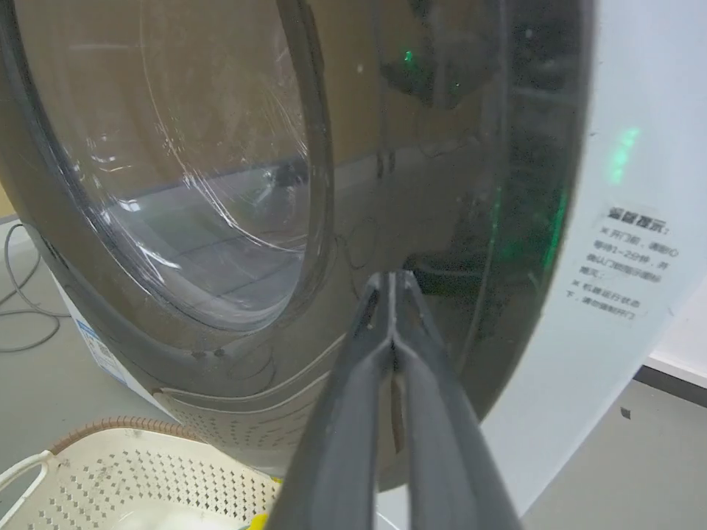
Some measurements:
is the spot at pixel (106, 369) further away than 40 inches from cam No.
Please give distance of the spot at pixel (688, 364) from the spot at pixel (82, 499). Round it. 38 inches.
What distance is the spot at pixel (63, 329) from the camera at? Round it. 28 inches.
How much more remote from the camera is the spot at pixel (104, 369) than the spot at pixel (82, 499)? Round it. 9 inches.
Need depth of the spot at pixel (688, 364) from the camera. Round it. 24 inches.
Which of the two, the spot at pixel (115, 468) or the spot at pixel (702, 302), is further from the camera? The spot at pixel (702, 302).
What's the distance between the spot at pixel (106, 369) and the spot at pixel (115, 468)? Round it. 11 inches.
